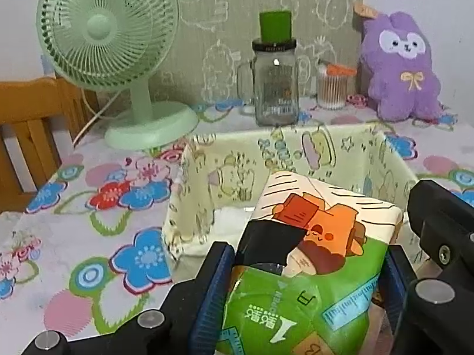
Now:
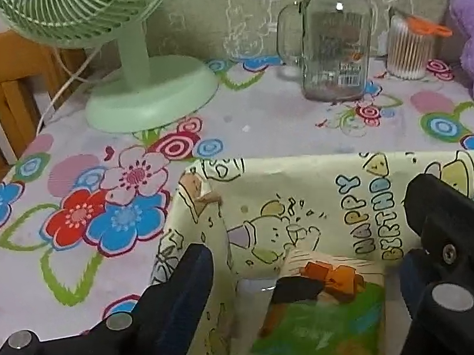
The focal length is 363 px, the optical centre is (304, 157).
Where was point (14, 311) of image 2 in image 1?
[72, 245]
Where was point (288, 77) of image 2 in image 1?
[247, 113]
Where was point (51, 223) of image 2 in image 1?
[92, 200]
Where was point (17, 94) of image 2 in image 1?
[40, 130]
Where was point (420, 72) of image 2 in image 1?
[341, 103]
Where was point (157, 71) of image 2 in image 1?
[156, 111]
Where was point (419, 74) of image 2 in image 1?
[340, 105]
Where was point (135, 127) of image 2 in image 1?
[143, 147]
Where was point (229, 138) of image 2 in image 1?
hidden
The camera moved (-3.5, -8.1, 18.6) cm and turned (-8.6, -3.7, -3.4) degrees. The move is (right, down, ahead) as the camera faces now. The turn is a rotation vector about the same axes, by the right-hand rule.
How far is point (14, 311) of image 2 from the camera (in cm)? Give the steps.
In image 1: (72, 245)
Lens distortion: too large to triangulate
Depth by eye ≈ 18.3 cm
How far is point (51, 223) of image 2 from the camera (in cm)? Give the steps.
In image 1: (92, 200)
Lens distortion: too large to triangulate
Depth by eye ≈ 25.3 cm
